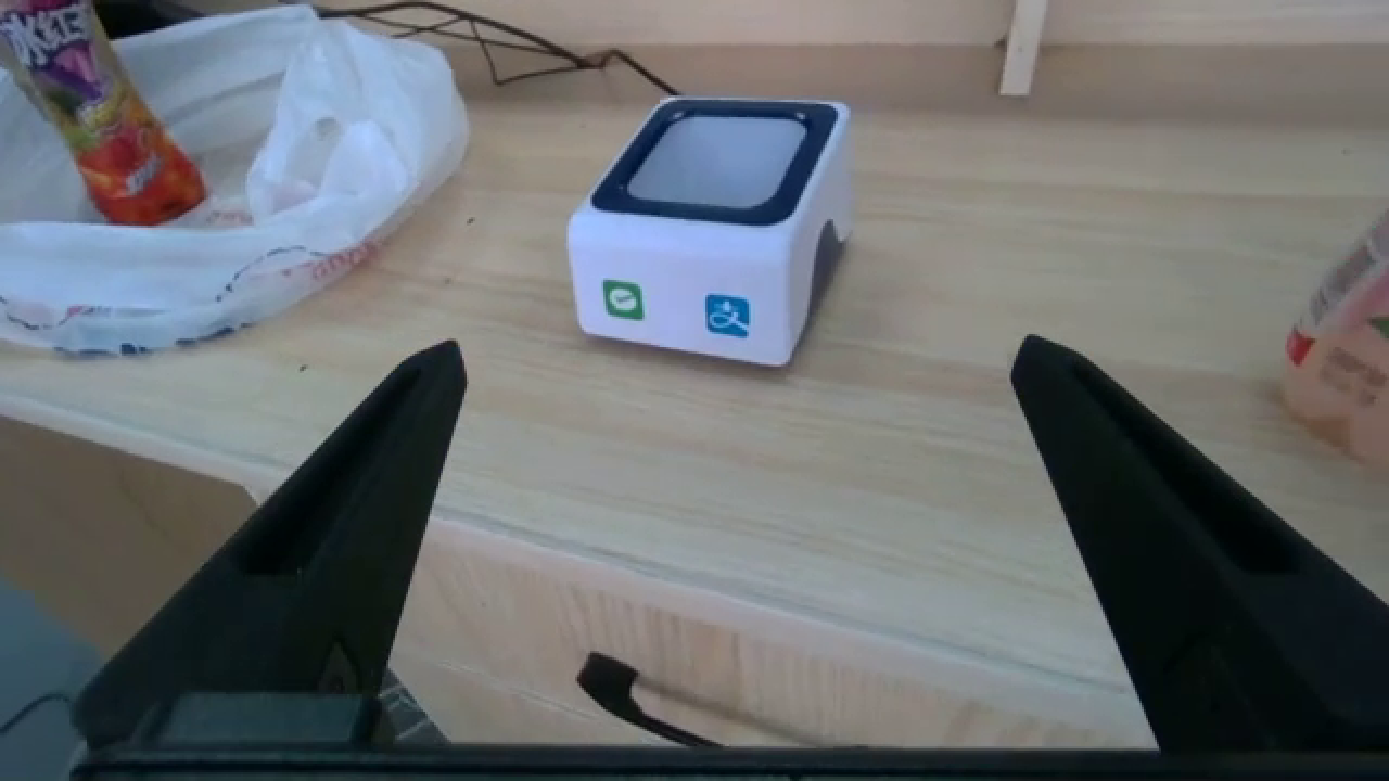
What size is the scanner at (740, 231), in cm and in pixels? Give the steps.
Real size ≈ 12.6 cm
Opposite edges: (569, 227), (847, 234)
Size in pixels = √((847 - 569)² + (234 - 227)²) = 278 px
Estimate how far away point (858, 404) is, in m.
0.28
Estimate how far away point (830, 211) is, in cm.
30.7
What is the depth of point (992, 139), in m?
0.42
